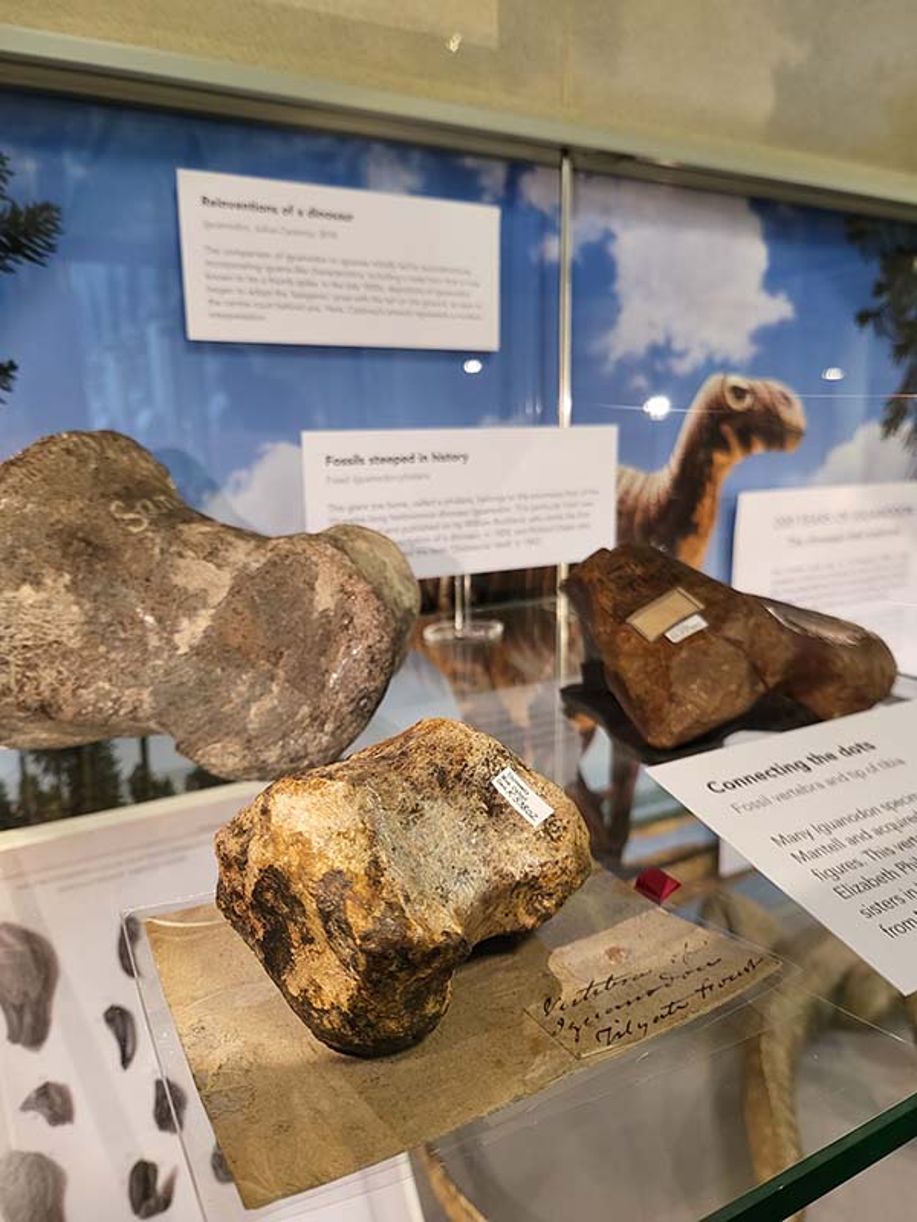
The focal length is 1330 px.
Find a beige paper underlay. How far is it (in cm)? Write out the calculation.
Pixel: (425, 1085)
Edge pixels: (196, 1080), (774, 961)
Span in the image = √((774 − 196)² + (1080 − 961)²) = 590 px
True span ≈ 18.4 cm
Distance from the camera = focal length × true span ÷ span in the image = 1330 × 18.4 ÷ 590 = 41.5 cm
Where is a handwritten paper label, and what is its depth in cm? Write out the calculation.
Pixel: (642, 982)
Edge pixels: (529, 1013), (771, 955)
Span in the image = √((771 − 529)² + (1013 − 955)²) = 249 px
True span ≈ 8.2 cm
Distance from the camera = focal length × true span ÷ span in the image = 1330 × 8.2 ÷ 249 = 43.8 cm
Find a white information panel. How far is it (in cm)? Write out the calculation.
Pixel: (335, 265)
Edge pixels: (182, 246), (497, 286)
Span in the image = √((497 − 182)² + (286 − 246)²) = 318 px
True span ≈ 15.4 cm
Distance from the camera = focal length × true span ÷ span in the image = 1330 × 15.4 ÷ 318 = 64.4 cm
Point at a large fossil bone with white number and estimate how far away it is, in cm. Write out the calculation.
Pixel: (395, 877)
Edge pixels: (257, 953), (557, 788)
Span in the image = √((557 − 257)² + (953 − 788)²) = 342 px
True span ≈ 10.4 cm
Distance from the camera = focal length × true span ÷ span in the image = 1330 × 10.4 ÷ 342 = 40.4 cm
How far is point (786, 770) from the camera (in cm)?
52.1
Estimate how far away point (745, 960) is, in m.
0.453
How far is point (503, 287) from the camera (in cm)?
70.5
